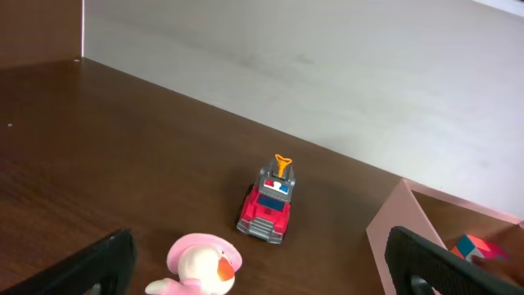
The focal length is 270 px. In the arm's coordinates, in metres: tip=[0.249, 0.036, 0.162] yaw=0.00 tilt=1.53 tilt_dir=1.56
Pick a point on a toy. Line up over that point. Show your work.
Toy: pixel (263, 220)
Going straight down, the gripper lands: below the picture
Error right in the picture ~ 0.046 m
Error up in the picture ~ 0.162 m
Picture right, in the arm's axes = (cos(yaw), sin(yaw)) = (cos(0.00), sin(0.00)) = (1.000, 0.000)
Picture up, in the arm's axes = (-sin(yaw), cos(yaw)) = (0.000, 1.000)
Move = error right * picture right + error up * picture up = 0.046 * (1.000, 0.000) + 0.162 * (0.000, 1.000) = (0.046, 0.162) m
Goal = tip + move = (0.249, 0.036) + (0.046, 0.162) = (0.295, 0.198) m
Length of the move = sqrt(0.046**2 + 0.162**2) = 0.168 m
Lined up before moving (within 0.02 m)? 0.168 >= 0.02, so no
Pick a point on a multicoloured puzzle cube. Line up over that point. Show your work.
Multicoloured puzzle cube: pixel (472, 247)
Going straight down, the gripper lands: below the picture
Error right in the picture ~ 0.351 m
Error up in the picture ~ 0.191 m
Picture right, in the arm's axes = (cos(yaw), sin(yaw)) = (cos(0.00), sin(0.00)) = (1.000, 0.000)
Picture up, in the arm's axes = (-sin(yaw), cos(yaw)) = (0.000, 1.000)
Move = error right * picture right + error up * picture up = 0.351 * (1.000, 0.000) + 0.191 * (0.000, 1.000) = (0.351, 0.191) m
Goal = tip + move = (0.249, 0.036) + (0.351, 0.191) = (0.600, 0.227) m
Length of the move = sqrt(0.351**2 + 0.191**2) = 0.400 m
Lined up before moving (within 0.02 m)? 0.400 >= 0.02, so no
